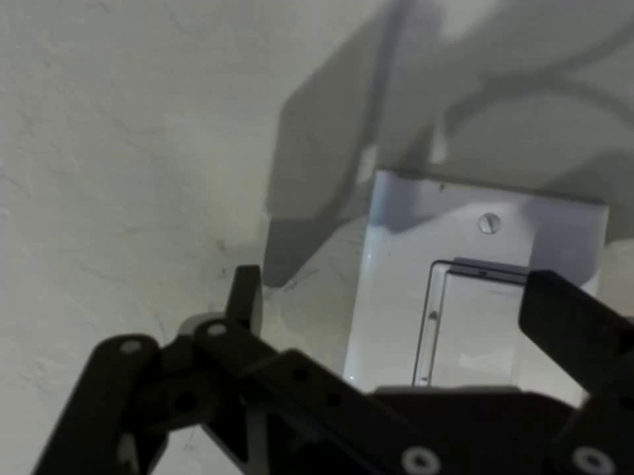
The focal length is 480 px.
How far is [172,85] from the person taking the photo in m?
0.174

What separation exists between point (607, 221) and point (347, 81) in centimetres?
10.1

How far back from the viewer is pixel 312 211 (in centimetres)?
17.3

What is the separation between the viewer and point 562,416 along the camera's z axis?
91 millimetres

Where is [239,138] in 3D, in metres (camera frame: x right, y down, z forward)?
(-0.028, -0.036, 0.174)

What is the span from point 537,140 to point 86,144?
6.34 inches

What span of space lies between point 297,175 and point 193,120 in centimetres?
4.2

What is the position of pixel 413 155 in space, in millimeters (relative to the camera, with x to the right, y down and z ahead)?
(34, -29, 173)

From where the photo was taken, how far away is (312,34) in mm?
174

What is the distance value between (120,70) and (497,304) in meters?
0.156

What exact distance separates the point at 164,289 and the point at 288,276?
0.045m

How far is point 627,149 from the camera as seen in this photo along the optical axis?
0.565 ft

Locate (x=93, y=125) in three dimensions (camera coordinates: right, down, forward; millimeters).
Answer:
(-81, -41, 174)

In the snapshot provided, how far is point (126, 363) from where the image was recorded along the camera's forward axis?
3.92 inches

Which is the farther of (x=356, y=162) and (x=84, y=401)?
(x=356, y=162)

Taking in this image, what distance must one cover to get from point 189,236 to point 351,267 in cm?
5.9

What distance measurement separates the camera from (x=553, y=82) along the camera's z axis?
0.173m

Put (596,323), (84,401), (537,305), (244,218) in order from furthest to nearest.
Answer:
(244,218), (537,305), (596,323), (84,401)

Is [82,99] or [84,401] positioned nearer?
[84,401]

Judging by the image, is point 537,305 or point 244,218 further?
point 244,218

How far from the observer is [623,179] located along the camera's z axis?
6.77 inches

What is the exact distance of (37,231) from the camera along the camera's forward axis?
174 millimetres

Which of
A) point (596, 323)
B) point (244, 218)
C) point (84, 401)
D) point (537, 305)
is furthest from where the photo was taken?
point (244, 218)
